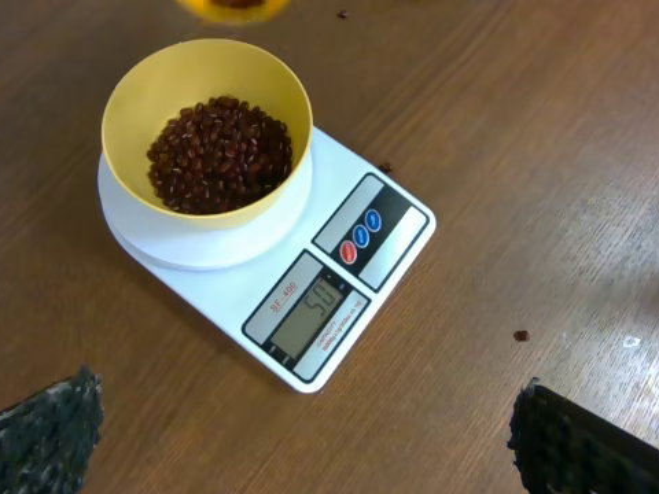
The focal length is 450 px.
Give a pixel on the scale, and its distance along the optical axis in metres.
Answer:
(284,323), 0.282 metres

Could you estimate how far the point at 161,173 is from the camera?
0.924 ft

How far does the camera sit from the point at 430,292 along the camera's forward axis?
31.4cm

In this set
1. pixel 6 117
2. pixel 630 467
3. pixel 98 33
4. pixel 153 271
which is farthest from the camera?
pixel 98 33

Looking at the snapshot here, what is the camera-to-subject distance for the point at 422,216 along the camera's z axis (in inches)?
12.39

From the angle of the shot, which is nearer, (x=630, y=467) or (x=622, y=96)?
(x=630, y=467)

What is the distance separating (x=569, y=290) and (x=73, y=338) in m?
0.34

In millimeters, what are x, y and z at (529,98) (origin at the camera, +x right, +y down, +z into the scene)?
(165, -123, 373)

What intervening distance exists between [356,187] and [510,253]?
122 millimetres

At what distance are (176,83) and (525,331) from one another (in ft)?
0.94

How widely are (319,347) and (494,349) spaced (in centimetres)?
12.1

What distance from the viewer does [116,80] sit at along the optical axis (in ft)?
1.18

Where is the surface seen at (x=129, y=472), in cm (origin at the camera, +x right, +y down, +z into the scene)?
(-12.2, 13.8, 26.6)

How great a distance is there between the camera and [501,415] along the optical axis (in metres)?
0.29

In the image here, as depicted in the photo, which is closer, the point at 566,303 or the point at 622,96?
the point at 566,303

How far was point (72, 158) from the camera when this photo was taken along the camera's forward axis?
33.4 cm

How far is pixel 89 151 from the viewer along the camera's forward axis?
1.103 feet

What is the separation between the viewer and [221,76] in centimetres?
28.9
